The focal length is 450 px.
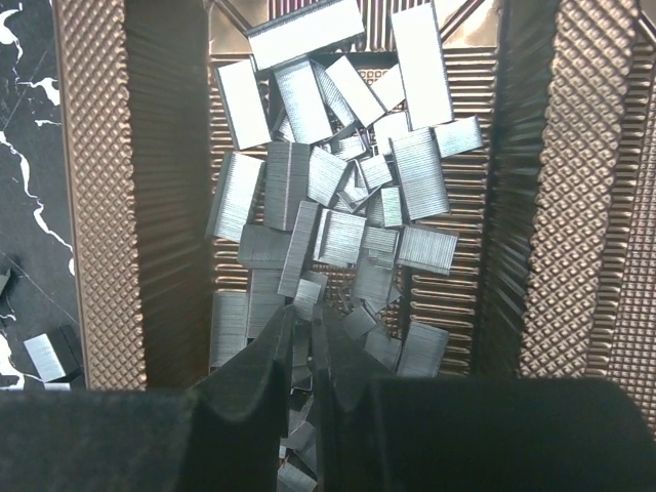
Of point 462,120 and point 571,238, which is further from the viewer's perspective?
point 462,120

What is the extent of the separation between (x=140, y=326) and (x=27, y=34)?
0.123 m

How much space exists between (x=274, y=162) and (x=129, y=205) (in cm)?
4.9

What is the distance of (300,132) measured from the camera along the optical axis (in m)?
0.142

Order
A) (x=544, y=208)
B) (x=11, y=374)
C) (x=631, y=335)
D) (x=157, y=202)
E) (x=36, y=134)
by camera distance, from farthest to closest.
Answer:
(x=11, y=374) → (x=36, y=134) → (x=631, y=335) → (x=157, y=202) → (x=544, y=208)

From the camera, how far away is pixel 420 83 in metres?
0.134

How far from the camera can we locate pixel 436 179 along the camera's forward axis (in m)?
0.137

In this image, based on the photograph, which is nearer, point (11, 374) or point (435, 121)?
point (435, 121)

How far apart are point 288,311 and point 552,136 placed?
87 mm

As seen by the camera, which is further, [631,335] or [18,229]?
[18,229]

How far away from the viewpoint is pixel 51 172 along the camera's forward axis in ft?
0.550

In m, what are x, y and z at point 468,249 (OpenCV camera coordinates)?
(0.044, 0.001, 0.141)

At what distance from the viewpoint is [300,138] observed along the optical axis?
0.143 metres

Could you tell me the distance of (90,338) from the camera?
0.400 ft

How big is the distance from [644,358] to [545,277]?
0.236 ft

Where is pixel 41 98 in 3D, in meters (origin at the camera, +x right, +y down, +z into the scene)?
(-0.108, -0.056, 0.163)

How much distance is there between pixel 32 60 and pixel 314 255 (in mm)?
129

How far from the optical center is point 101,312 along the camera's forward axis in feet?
0.392

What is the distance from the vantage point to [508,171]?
12.2 cm

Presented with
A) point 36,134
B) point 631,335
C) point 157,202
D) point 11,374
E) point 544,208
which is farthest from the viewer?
point 11,374

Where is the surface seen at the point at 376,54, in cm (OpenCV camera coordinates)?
(1.5, -5.9, 13.8)

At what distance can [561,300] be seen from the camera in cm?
10.3

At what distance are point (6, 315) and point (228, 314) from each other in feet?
0.354
